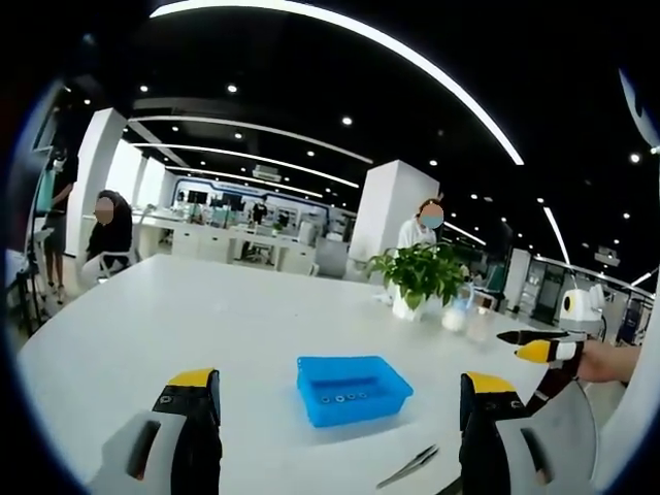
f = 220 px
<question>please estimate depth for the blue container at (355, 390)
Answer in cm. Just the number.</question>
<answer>35.7</answer>
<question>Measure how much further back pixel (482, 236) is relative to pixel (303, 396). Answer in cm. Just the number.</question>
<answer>403.9</answer>
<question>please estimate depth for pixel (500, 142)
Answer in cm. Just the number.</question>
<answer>140.5</answer>
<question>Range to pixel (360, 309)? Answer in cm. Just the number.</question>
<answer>84.5</answer>
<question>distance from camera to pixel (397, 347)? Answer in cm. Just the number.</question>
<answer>58.4</answer>
